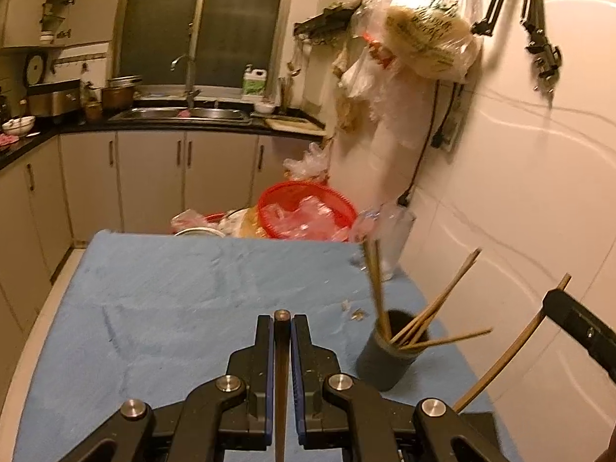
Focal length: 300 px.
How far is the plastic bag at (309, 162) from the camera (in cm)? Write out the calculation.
Actual size: about 21.4 cm
Endpoints: (284, 160), (329, 164)
Size in pixels = sqrt((329 - 284)^2 + (164 - 160)^2) = 45 px
Distance from the camera = focal length * actual size / size in pixels = 300 * 21.4 / 45 = 142.7 cm
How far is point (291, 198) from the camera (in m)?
1.068
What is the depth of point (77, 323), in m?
0.389
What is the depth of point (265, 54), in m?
1.771
